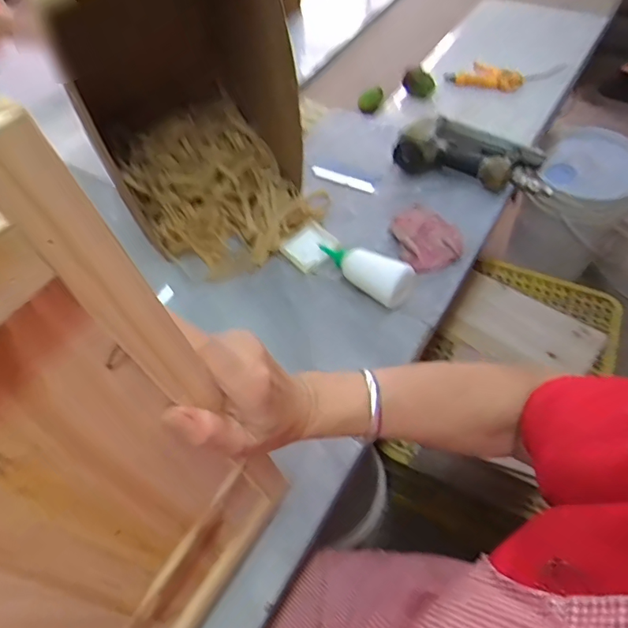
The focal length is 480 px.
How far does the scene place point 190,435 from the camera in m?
0.290

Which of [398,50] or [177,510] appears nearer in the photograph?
[177,510]

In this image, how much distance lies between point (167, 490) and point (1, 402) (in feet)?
0.526

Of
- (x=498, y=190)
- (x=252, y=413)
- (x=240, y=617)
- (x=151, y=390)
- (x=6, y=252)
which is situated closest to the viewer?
(x=6, y=252)

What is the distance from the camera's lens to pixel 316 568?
622 mm

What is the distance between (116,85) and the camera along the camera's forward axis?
2.362ft

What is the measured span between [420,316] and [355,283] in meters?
0.103

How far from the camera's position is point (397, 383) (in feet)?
1.257

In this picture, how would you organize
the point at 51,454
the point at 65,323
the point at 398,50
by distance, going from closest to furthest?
1. the point at 65,323
2. the point at 51,454
3. the point at 398,50

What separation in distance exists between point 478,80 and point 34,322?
1.037 meters

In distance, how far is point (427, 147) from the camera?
2.615ft

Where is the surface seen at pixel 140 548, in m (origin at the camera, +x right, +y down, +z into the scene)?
(-0.118, 0.160, 0.324)

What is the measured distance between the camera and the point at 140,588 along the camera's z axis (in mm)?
343

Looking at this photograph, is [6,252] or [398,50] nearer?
[6,252]

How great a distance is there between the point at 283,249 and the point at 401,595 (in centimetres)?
49.0

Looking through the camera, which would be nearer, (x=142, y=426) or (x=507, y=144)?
(x=142, y=426)

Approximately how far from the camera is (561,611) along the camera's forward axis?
0.810 ft

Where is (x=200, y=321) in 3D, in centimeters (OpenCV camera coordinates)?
(-16.6, 1.1, 69.6)

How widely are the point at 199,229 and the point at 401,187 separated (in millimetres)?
349

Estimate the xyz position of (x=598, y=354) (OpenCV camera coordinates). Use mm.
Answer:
(622, 89, 1041)

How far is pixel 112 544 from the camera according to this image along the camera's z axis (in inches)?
11.57

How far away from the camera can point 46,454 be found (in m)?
0.218

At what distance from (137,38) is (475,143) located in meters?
0.577
